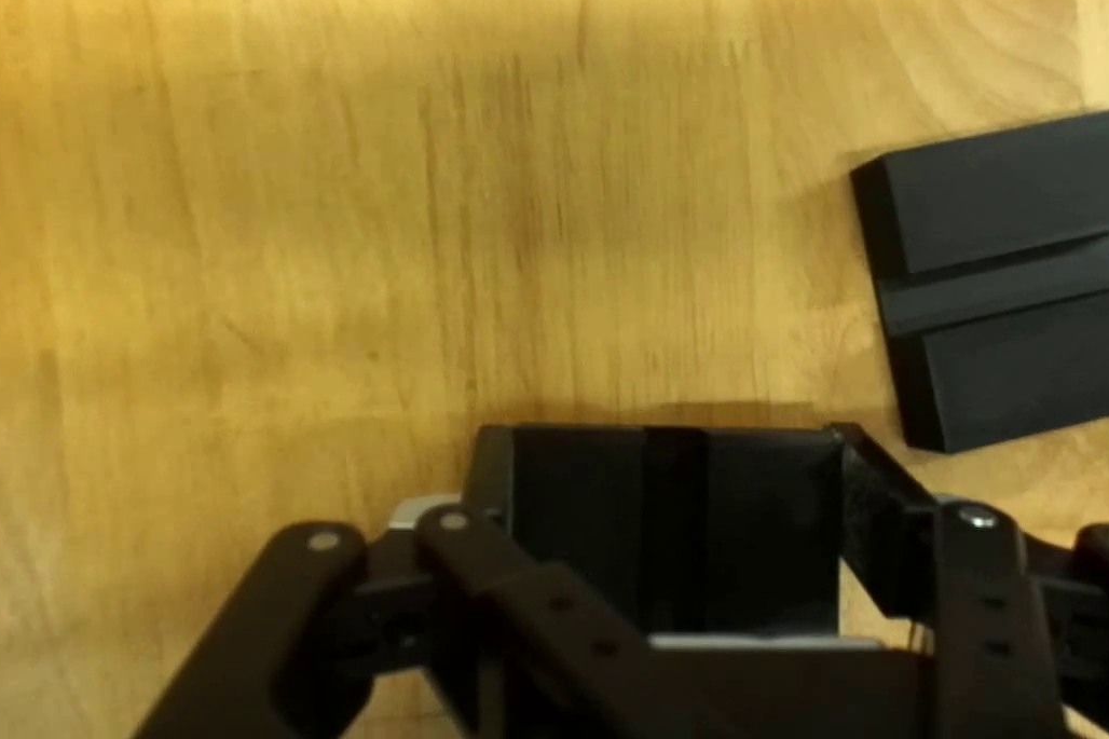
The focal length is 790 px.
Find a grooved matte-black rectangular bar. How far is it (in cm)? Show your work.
Position in the image: (976, 197)
Edge pixels: (1002, 132), (1027, 248)
Size in the image = sqrt((1027 - 1002)**2 + (248 - 132)**2) = 119 px
Actual size ~ 2.6 cm
Depth = focal length * actual size / size in the image = 790 * 2.6 / 119 = 17.3 cm
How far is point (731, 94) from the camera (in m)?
0.174
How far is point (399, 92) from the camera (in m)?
0.166
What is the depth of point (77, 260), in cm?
15.8
